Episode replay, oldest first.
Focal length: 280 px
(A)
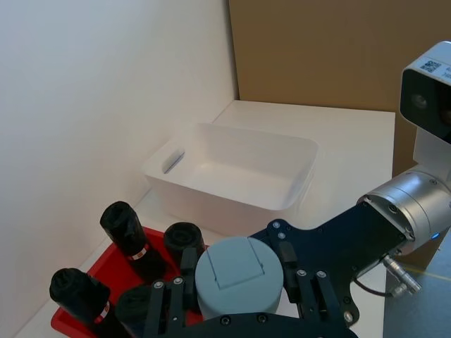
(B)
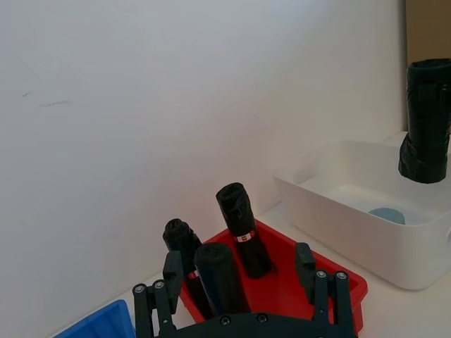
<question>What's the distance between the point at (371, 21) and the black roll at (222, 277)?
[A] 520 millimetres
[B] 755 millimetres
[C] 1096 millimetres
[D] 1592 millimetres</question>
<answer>B</answer>
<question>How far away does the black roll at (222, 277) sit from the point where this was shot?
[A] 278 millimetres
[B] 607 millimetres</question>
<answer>A</answer>
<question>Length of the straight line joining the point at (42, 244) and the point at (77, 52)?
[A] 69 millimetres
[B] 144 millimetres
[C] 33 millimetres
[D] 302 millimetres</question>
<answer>D</answer>
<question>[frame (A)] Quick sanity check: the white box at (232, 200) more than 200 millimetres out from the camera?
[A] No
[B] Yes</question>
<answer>B</answer>
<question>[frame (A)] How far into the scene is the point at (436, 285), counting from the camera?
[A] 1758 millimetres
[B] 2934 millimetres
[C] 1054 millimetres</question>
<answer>C</answer>
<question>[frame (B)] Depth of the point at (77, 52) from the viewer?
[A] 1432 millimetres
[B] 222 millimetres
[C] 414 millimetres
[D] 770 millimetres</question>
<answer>C</answer>
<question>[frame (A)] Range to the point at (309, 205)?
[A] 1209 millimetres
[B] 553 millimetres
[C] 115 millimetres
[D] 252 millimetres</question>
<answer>B</answer>
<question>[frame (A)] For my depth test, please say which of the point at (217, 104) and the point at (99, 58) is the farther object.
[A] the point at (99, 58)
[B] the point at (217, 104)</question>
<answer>B</answer>
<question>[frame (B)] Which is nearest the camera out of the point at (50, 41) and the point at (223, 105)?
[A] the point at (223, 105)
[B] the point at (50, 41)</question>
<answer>B</answer>
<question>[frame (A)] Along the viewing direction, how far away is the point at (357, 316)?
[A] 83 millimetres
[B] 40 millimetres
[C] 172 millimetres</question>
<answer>C</answer>
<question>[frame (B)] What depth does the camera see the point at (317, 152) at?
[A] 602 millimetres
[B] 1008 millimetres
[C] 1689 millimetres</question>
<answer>A</answer>
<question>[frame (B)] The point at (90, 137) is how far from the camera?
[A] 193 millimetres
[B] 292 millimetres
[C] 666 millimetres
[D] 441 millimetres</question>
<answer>D</answer>
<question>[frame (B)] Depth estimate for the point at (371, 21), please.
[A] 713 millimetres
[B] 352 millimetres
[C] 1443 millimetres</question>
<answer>A</answer>
